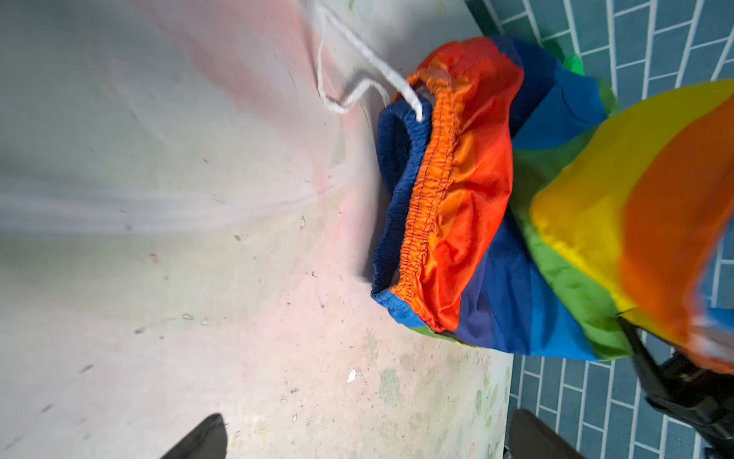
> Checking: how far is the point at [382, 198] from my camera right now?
279 mm
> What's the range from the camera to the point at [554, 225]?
258 mm
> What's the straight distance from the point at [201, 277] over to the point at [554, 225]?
280 mm
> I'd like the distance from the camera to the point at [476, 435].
505 mm
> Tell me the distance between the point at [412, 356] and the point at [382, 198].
179 mm
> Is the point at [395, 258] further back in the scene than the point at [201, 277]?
Yes
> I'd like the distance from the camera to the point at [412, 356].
332 mm
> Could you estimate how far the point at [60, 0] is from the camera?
125 mm
